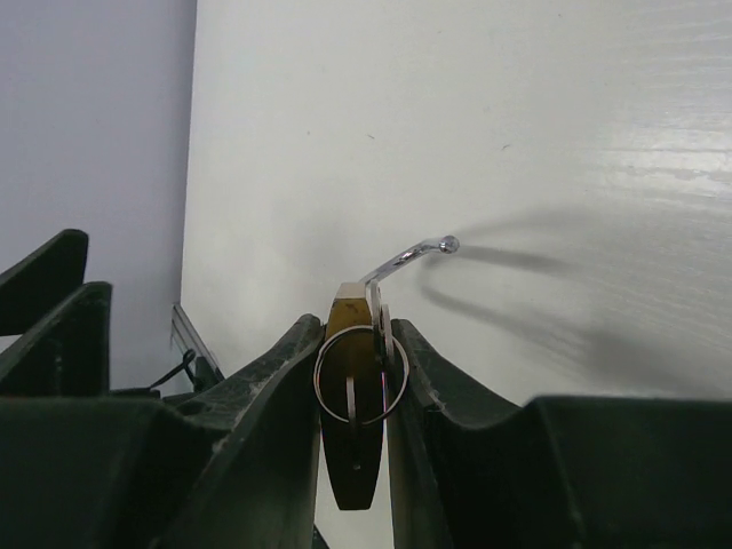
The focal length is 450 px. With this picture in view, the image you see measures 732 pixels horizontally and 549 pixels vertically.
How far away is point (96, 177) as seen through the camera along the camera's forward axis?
66.9 cm

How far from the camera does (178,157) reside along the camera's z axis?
2.372 ft

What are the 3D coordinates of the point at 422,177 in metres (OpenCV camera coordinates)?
(0.032, -0.051, 0.245)

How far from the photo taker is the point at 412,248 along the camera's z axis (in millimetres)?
252

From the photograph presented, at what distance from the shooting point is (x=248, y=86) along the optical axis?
1.531 feet

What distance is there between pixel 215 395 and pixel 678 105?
161 millimetres

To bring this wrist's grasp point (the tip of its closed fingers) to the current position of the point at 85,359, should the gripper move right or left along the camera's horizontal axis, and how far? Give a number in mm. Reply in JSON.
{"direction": "left", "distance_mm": 148}

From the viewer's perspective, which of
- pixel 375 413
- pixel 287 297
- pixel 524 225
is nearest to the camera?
pixel 375 413

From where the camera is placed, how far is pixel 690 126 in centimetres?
14.0

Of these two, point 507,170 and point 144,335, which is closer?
point 507,170

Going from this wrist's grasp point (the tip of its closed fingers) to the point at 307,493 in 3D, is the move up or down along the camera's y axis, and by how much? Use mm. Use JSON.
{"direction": "down", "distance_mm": 32}

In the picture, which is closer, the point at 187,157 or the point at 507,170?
the point at 507,170

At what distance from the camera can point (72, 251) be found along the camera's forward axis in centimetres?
28.2

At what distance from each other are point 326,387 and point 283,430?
0.131ft

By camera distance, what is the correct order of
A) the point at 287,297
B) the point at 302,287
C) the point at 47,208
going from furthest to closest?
the point at 47,208
the point at 287,297
the point at 302,287

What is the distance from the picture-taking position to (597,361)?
165mm

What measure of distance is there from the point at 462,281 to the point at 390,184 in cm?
8.1

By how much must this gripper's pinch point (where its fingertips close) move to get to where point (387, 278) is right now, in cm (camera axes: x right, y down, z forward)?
(1.7, -1.4, 12.3)

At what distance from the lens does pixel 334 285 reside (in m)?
0.32

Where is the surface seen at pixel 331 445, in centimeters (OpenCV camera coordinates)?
(-0.8, 4.3, 11.1)

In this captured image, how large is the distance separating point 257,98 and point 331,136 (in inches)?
6.36

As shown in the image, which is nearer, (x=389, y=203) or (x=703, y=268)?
(x=703, y=268)

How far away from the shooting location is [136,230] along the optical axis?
722mm

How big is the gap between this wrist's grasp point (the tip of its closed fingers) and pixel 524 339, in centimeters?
8.4

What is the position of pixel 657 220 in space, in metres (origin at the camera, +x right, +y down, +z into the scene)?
(0.098, -0.017, 0.148)

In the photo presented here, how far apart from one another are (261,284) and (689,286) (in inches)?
14.35

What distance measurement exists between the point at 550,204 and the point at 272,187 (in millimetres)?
288
